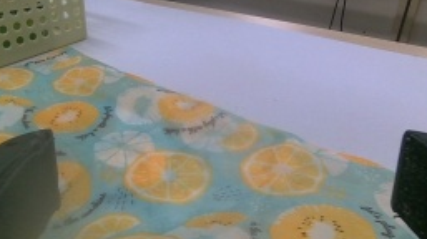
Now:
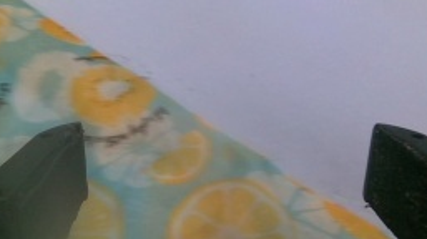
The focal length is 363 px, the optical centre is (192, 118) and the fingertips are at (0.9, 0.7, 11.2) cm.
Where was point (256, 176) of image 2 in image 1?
[292, 140]
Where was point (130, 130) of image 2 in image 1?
[204, 123]
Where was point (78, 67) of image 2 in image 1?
[160, 94]
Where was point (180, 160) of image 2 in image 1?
[240, 137]
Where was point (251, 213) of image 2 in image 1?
[293, 156]
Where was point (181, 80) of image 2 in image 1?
[230, 100]
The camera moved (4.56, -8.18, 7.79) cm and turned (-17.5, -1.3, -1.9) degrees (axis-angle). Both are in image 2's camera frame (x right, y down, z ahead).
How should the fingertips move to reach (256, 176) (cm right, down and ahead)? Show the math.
Same point in image 1: (292, 140)
Lens distortion: small
With the camera's turn undone = (292, 140) rotated by (17.5, 1.3, 1.9) degrees = (305, 31)
Disparity in y = 31 - 176 = -145 px
Pixels from centre = 31 - 118 = -87 px
Depth = (focal length * move down - pixels from centre * move ahead) / disparity = (363 * (-8.18) - (-87) * 7.79) / (-145) = (-2969.34 - (-677.73)) / (-145) = -2291.61 / (-145) = 15.8 cm
Right of the camera = (x - centre x) * depth / focal length = (256 - 192) * 15.8 / 363 = 2.8 cm
Down from the camera = (y - centre y) * depth / focal length = (176 - 118) * 15.8 / 363 = 2.5 cm
From the fingertips = (right, down, depth) - fingertips = (2.8, 2.5, 15.8) - (0.9, 0.7, 11.2) = (1.9, 1.8, 4.6) cm
Between the fingers? no
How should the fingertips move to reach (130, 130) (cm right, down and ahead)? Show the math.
Same point in image 1: (204, 123)
Lens distortion: small
With the camera's turn undone = (204, 123) rotated by (17.5, 1.3, 1.9) degrees = (215, 10)
Disparity in y = 10 - 130 = -120 px
Pixels from centre = 10 - 118 = -108 px
Depth = (focal length * move down - pixels from centre * move ahead) / disparity = (363 * (-8.18) - (-108) * 7.79) / (-120) = (-2969.34 - (-841.32)) / (-120) = -2128.02 / (-120) = 17.7 cm
Right of the camera = (x - centre x) * depth / focal length = (130 - 192) * 17.7 / 363 = -3.0 cm
Down from the camera = (y - centre y) * depth / focal length = (130 - 118) * 17.7 / 363 = 0.6 cm
From the fingertips = (right, down, depth) - fingertips = (-3.0, 0.6, 17.7) - (0.9, 0.7, 11.2) = (-3.9, -0.1, 6.5) cm
Between the fingers? no
